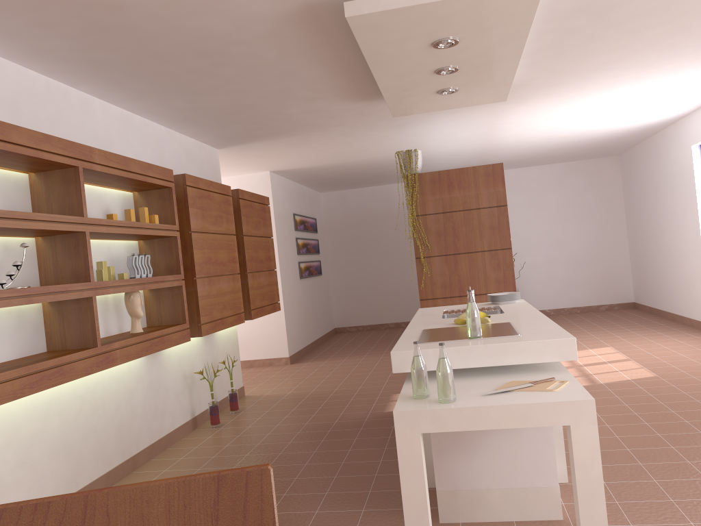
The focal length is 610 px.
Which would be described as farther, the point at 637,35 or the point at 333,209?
the point at 333,209

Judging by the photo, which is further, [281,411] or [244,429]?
[281,411]

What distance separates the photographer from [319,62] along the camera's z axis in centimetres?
382

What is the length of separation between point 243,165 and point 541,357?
5206 millimetres

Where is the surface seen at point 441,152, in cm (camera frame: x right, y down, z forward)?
(116, -141, 774)

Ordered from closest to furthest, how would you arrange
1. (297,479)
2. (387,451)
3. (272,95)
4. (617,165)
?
(297,479) → (387,451) → (272,95) → (617,165)

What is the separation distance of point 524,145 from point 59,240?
6.18 meters

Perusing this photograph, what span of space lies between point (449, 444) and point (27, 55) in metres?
2.93

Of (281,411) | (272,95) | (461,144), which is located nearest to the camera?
(272,95)

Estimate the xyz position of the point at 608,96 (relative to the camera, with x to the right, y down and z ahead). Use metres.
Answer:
(2.38, -1.53, 5.60)

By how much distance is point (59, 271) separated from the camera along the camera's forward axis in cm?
320

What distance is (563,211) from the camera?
1004cm

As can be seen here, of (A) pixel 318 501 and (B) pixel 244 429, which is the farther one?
(B) pixel 244 429

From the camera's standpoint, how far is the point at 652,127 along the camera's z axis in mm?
7541

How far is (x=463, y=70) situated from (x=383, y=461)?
2.48m

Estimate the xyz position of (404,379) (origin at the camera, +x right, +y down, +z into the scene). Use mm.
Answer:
(542, 1170, 6120)

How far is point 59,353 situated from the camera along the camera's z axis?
3.03m

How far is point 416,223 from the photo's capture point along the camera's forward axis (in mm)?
5774

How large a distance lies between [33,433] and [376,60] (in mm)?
2737

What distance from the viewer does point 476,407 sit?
7.45 feet

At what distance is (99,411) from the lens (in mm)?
3732

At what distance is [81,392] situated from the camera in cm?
358

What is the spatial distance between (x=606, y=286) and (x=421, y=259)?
5511 millimetres
